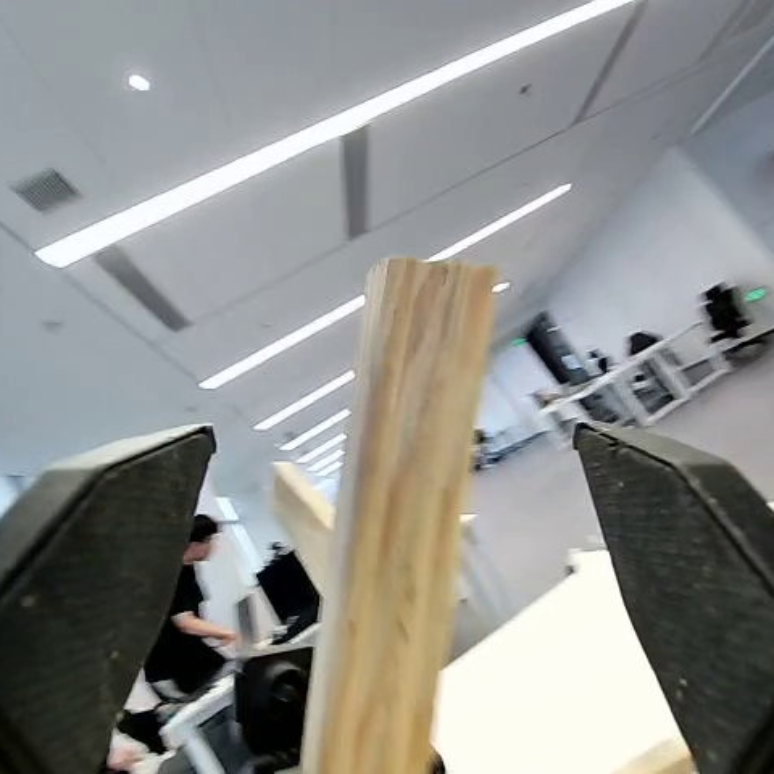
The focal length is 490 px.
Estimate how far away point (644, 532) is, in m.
0.075
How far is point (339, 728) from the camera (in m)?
0.096
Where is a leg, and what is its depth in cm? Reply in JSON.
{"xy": [405, 518], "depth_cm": 9.1}
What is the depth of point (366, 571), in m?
0.090
